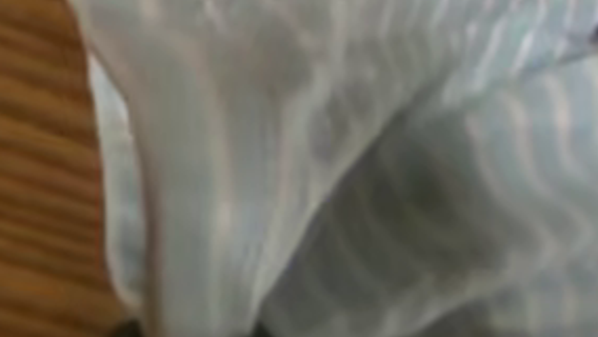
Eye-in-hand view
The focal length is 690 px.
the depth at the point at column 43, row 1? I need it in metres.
about 0.148 metres
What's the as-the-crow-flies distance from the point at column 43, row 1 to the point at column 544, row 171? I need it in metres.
about 0.146 metres
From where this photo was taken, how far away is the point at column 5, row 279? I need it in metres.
about 0.172 metres
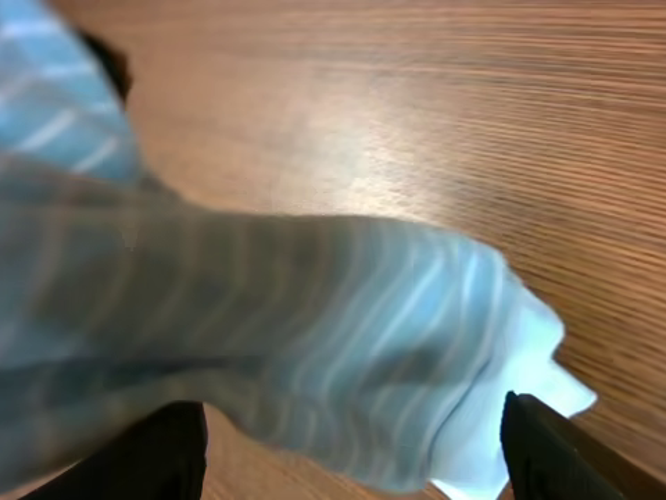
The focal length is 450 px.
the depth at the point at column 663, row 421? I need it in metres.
about 0.138 metres
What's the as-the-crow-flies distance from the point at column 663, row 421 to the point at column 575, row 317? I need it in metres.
about 0.042 metres
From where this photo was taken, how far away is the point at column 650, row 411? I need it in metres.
about 0.141 metres
